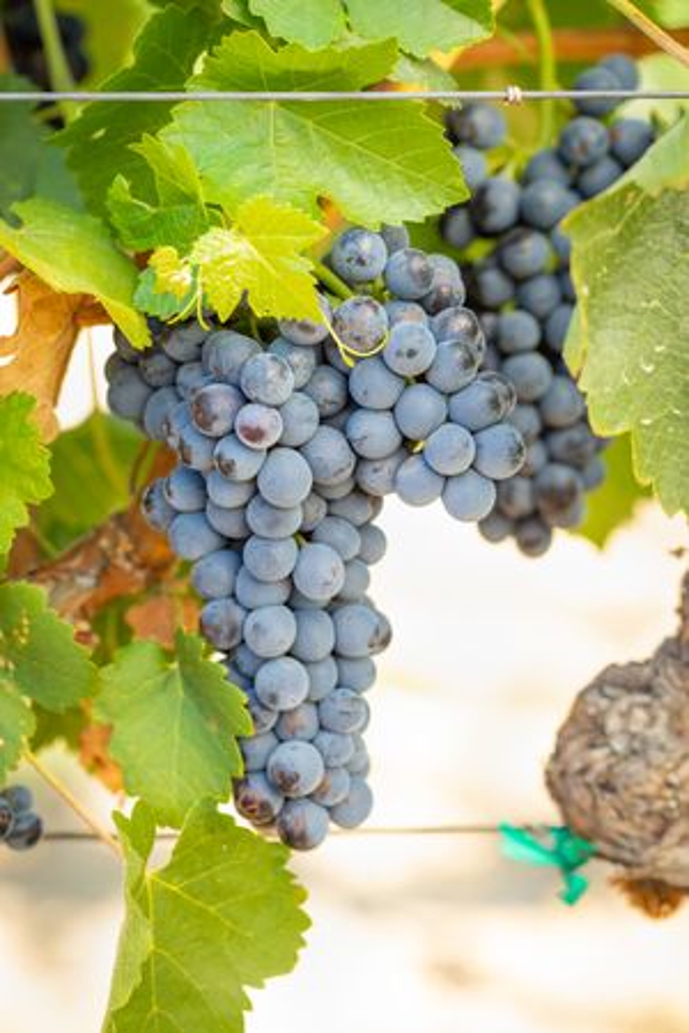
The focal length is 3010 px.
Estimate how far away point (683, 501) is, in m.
0.871
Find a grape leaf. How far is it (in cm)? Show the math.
Position in the image: (315, 136)
Edges: (180, 106), (462, 180)
Span in the image = √((462 − 180)² + (180 − 106)²) = 292 px
Actual span ≈ 8.2 cm
Depth = focal length × actual span ÷ span in the image = 3010 × 8.2 ÷ 292 = 84.5 cm
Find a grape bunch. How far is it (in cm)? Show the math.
Position in the image: (313, 499)
Edges: (262, 825), (354, 228)
Span in the image = √((354 − 262)² + (825 − 228)²) = 604 px
Actual span ≈ 16.9 cm
Depth = focal length × actual span ÷ span in the image = 3010 × 16.9 ÷ 604 = 84.2 cm
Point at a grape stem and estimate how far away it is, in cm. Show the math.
Position in the image: (74, 804)
Edges: (26, 751), (120, 857)
Span in the image = √((120 − 26)² + (857 − 751)²) = 142 px
Actual span ≈ 4.6 cm
Depth = focal length × actual span ÷ span in the image = 3010 × 4.6 ÷ 142 = 97.5 cm
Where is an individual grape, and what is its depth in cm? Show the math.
Position in the image: (483, 402)
Edges: (451, 418), (511, 384)
Span in the image = √((511 − 451)² + (418 − 384)²) = 69 px
Actual span ≈ 1.9 cm
Depth = focal length × actual span ÷ span in the image = 3010 × 1.9 ÷ 69 = 82.9 cm
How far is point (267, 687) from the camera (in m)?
0.851
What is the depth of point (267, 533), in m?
0.837
